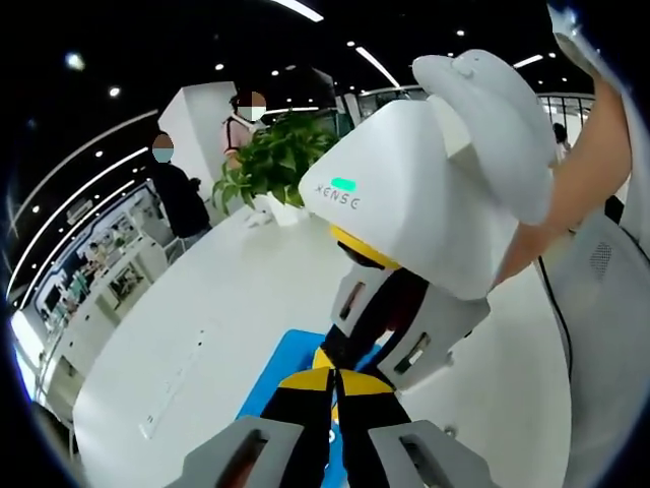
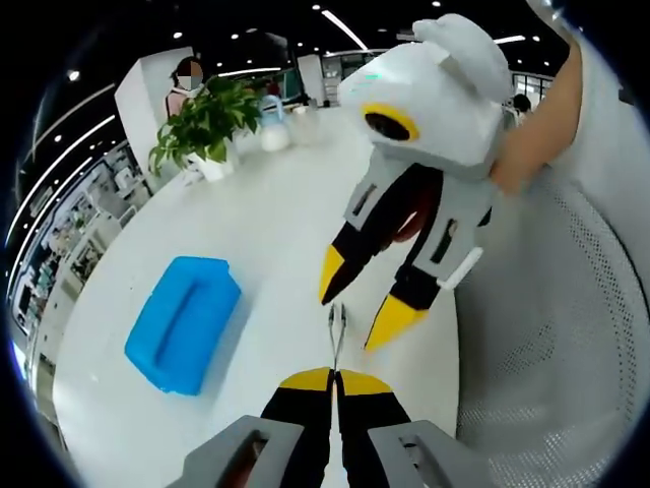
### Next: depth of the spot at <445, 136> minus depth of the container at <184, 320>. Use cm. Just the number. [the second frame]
-17.7

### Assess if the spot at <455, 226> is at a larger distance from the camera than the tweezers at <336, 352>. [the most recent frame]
No

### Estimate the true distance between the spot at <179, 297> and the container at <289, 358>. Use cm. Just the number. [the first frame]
47.6

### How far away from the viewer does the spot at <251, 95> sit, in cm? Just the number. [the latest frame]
45.9

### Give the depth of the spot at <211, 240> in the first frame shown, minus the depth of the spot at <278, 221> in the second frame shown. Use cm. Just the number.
44.3

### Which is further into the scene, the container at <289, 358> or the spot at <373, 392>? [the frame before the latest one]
container at <289, 358>

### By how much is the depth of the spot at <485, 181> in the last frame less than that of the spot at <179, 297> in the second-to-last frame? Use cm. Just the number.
41.3

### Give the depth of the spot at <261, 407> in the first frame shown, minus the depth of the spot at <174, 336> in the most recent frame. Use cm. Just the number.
-3.2

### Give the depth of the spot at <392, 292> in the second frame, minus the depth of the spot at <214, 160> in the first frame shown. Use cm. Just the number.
-217.1

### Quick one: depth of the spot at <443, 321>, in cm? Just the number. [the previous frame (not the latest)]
9.0

